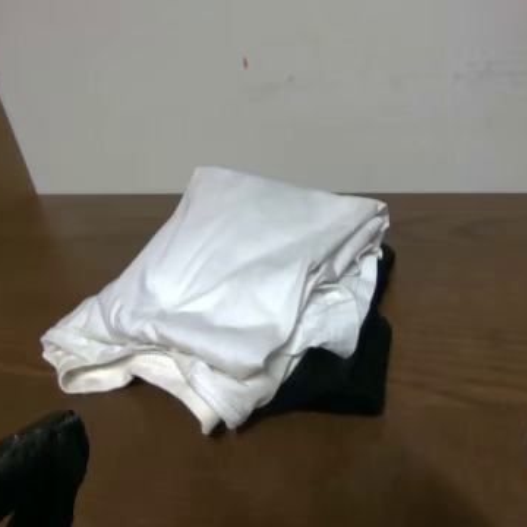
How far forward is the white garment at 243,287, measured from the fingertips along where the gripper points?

197 mm

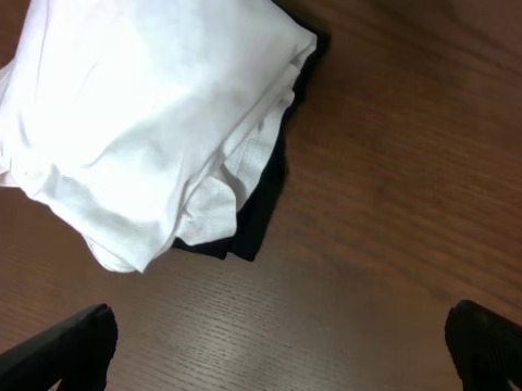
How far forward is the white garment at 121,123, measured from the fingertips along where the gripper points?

146 mm

